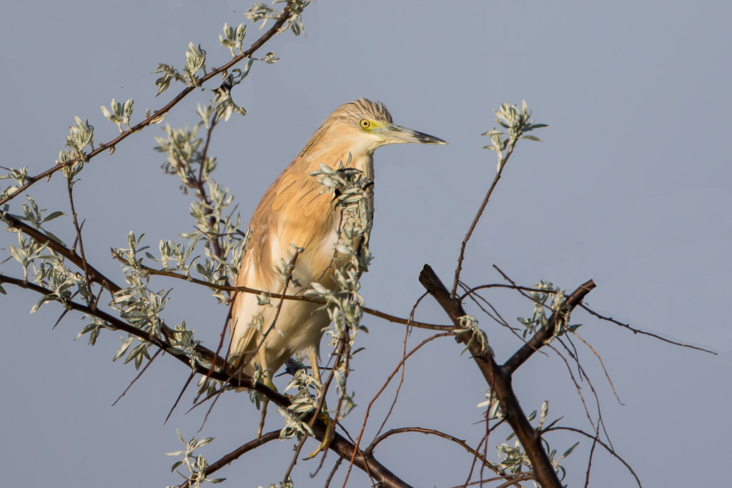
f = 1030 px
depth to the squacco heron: 99.9 centimeters
